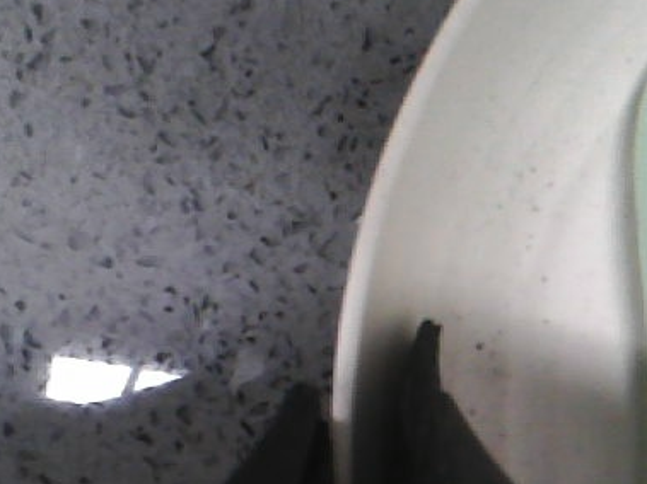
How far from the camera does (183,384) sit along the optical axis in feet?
0.46

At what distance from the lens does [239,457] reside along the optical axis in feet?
0.46

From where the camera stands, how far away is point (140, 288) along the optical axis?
0.462 ft

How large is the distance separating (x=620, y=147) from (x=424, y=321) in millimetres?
47

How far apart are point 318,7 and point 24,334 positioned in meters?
0.07

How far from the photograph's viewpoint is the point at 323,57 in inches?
5.56

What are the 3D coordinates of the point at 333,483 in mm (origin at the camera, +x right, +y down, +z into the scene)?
(1, 33, 115)

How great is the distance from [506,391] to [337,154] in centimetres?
5.0

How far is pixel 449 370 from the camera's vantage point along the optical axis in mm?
139

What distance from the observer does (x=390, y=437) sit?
122mm

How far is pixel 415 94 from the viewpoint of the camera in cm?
12.2

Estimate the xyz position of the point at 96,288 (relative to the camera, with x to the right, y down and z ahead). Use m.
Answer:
(-0.037, 0.008, 0.141)

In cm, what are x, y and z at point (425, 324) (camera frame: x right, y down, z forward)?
(1.6, 1.3, 13.3)

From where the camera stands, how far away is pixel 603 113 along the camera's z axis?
141mm

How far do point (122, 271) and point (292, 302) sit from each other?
0.094 feet

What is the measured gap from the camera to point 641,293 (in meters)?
0.14

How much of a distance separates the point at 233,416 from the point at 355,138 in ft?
0.17

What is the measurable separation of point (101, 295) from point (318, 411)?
0.05 m
